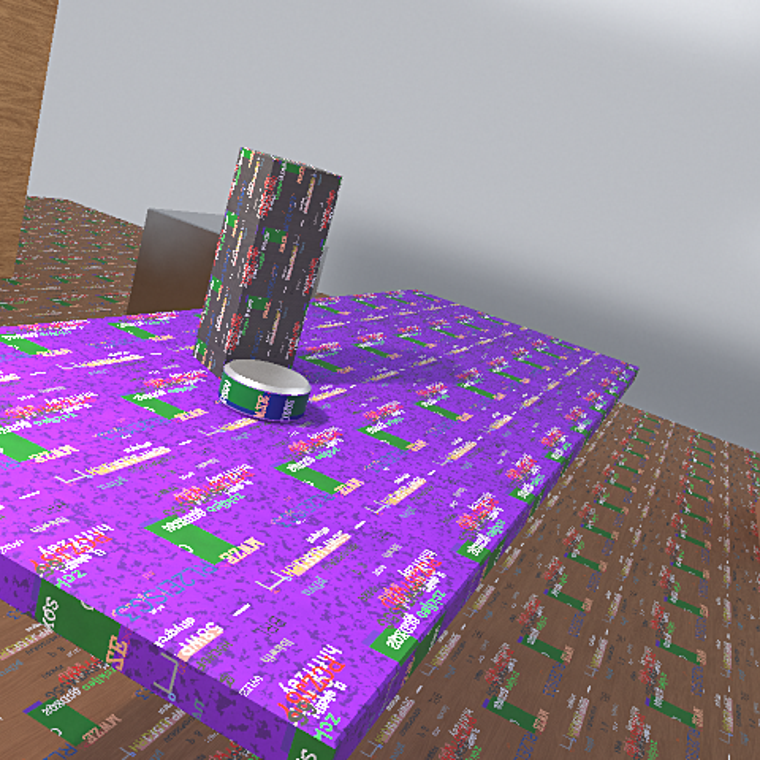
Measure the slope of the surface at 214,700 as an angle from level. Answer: 90 deg
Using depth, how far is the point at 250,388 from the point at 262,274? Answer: 13.4cm
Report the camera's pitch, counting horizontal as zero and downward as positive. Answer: 15 deg
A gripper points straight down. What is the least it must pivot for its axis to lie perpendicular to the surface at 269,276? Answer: 90 deg
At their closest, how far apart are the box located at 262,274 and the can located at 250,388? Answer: 2.6cm
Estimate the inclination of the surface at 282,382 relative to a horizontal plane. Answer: 1 deg
